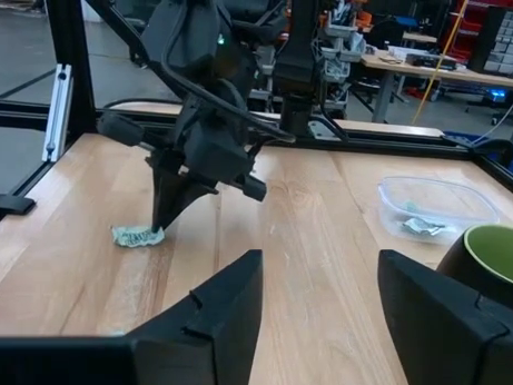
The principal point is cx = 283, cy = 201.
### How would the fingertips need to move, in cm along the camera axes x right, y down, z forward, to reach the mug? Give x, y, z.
(16.7, 2.9, 18.6)

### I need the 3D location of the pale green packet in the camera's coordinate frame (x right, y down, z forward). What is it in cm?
(-15.9, 3.7, 38.1)

